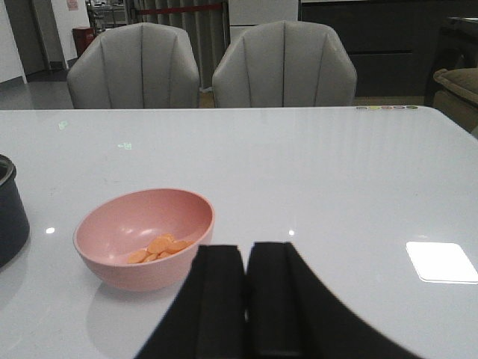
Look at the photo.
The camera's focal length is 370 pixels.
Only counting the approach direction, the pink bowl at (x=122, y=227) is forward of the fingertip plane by ten inches.
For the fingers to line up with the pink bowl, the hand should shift five inches to the left.
